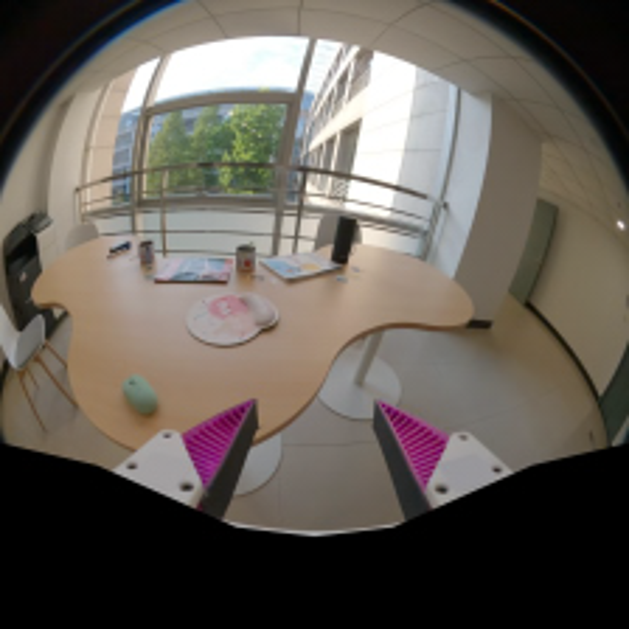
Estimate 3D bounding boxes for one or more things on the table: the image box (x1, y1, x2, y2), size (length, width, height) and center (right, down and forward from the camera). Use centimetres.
1. green computer mouse: [124, 373, 157, 416], [8.9, 5.0, 3.2], [-32.8, 15.5, 35.4] cm

